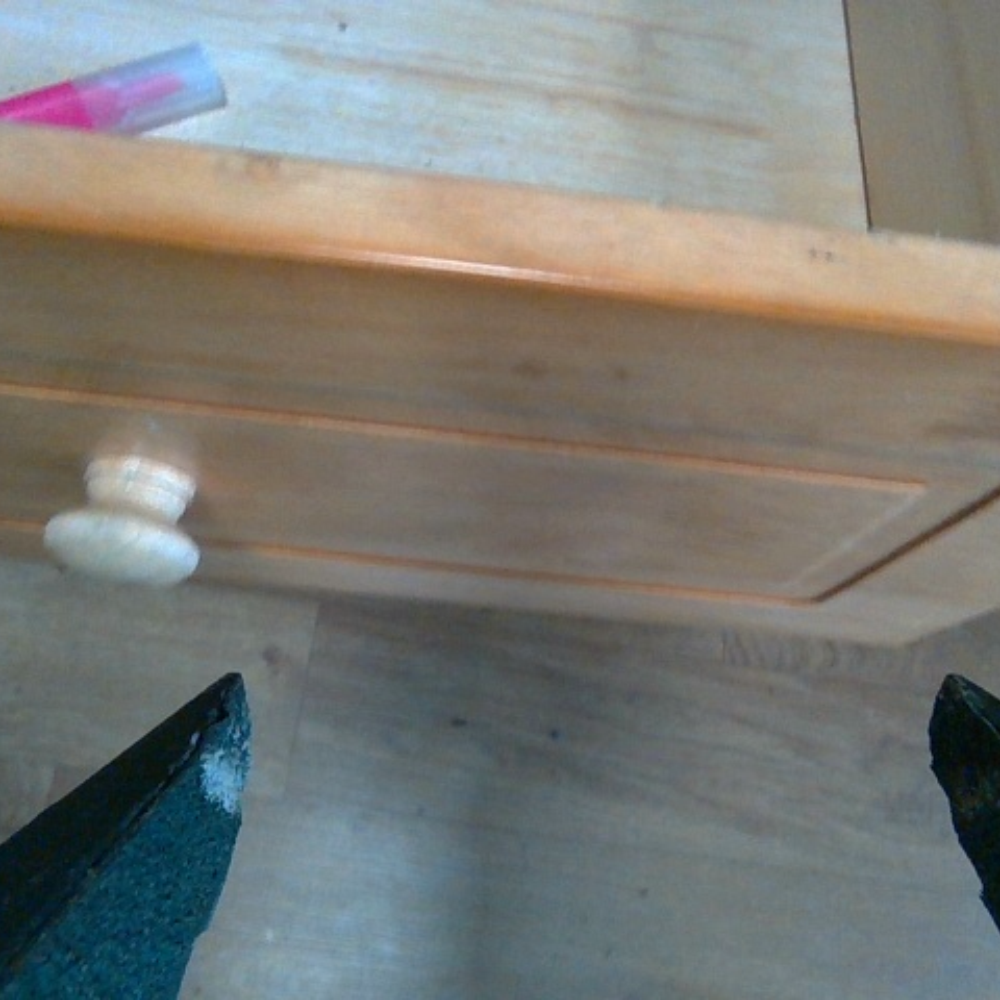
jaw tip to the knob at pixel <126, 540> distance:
82 mm
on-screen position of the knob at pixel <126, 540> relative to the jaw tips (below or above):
above
